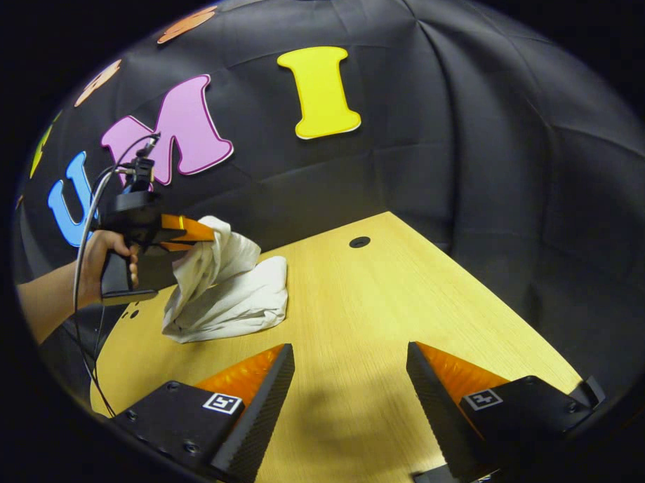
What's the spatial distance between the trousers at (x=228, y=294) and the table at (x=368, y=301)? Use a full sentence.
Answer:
A string stretched from the trousers at (x=228, y=294) to the table at (x=368, y=301) would measure 0.274 m.
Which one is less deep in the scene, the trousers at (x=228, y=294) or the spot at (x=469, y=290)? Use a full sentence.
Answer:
Comparing the trousers at (x=228, y=294) with the spot at (x=469, y=290), the nearer to the camera is the spot at (x=469, y=290).
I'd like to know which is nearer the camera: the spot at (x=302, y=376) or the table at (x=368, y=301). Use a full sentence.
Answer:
Between the spot at (x=302, y=376) and the table at (x=368, y=301), the one closer to the camera is the spot at (x=302, y=376).
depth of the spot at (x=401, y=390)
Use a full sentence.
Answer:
From where the picture was taken, the spot at (x=401, y=390) is about 0.197 m away.
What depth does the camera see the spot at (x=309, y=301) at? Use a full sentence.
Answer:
The range from the camera to the spot at (x=309, y=301) is 0.420 m.
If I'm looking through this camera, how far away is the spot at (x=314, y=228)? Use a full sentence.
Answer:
Measured from the camera, the spot at (x=314, y=228) is 0.669 m away.
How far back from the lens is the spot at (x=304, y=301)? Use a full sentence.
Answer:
The camera is separated from the spot at (x=304, y=301) by 0.421 m.
